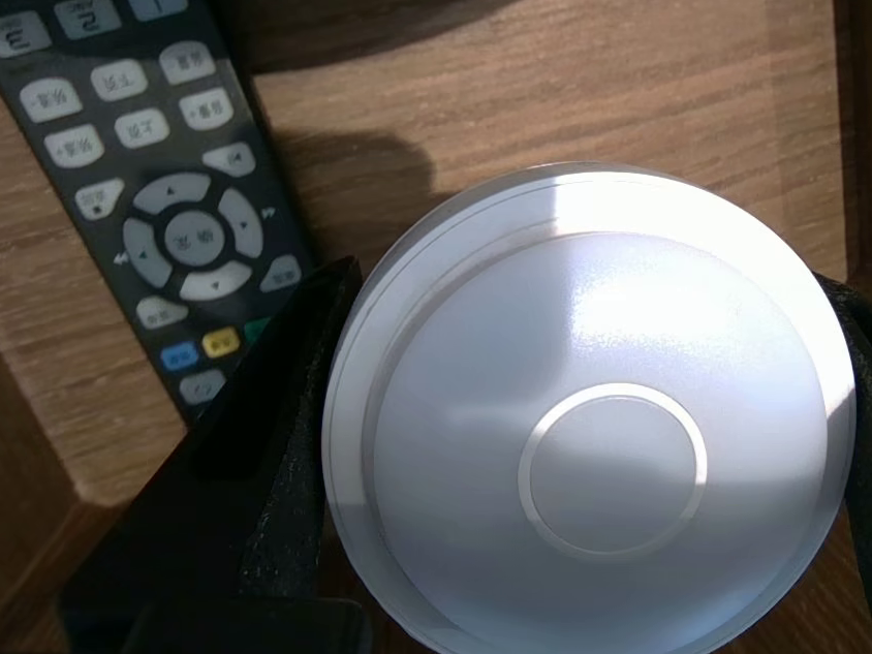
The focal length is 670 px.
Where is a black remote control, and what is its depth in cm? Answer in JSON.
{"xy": [145, 165], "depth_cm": 15.1}
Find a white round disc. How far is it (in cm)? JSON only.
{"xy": [590, 413], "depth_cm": 8.6}
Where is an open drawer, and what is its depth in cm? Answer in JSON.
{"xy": [590, 62], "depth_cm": 18.3}
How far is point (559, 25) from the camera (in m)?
0.178
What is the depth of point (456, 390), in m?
0.085
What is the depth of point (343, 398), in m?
0.087
